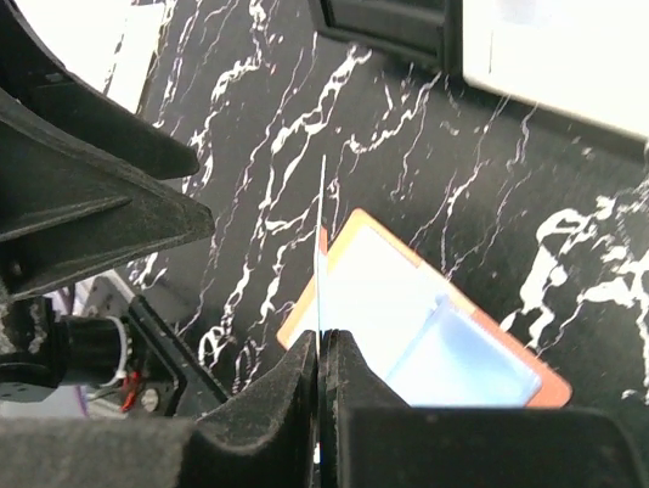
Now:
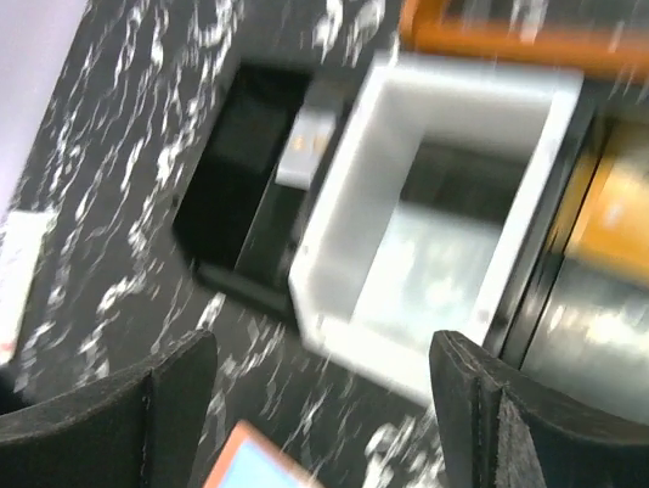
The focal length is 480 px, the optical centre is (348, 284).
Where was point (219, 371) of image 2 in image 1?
[339, 153]
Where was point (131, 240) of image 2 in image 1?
[253, 10]
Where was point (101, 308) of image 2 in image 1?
[214, 95]
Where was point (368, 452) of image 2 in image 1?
[542, 235]
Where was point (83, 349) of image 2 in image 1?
[191, 143]
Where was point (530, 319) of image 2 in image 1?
out of view
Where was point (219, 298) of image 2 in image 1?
[348, 62]
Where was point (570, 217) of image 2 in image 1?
out of view
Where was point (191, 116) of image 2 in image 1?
out of view
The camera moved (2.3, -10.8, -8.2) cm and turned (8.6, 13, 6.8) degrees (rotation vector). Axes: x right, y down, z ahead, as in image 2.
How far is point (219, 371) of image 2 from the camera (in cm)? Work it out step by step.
Same point in image 1: (339, 153)
Lens distortion: small
Corrected for the turn = (339, 153) rotated by (-8.6, -13, -6.8) degrees = (218, 233)
Shift in y = 233 - 371 = -138 px
Pixels from centre = 233 - 284 = -51 px
Depth = (focal length · move down - pixels from centre · move ahead) / shift = (480 · (-10.8) - (-51) · (-8.2)) / (-138) = (-5184 - 418.2) / (-138) = -5602.2 / (-138) = 40.6 cm
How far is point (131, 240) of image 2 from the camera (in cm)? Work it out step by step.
Same point in image 1: (253, 10)
Lens distortion: small
Corrected for the turn = (253, 10) rotated by (-8.6, -13, -6.8) degrees = (115, 101)
Shift in y = 101 - 240 = -139 px
Pixels from centre = 101 - 284 = -183 px
Depth = (focal length · move down - pixels from centre · move ahead) / shift = (480 · (-10.8) - (-183) · (-8.2)) / (-139) = (-5184 - 1500.6) / (-139) = -6684.6 / (-139) = 48.1 cm
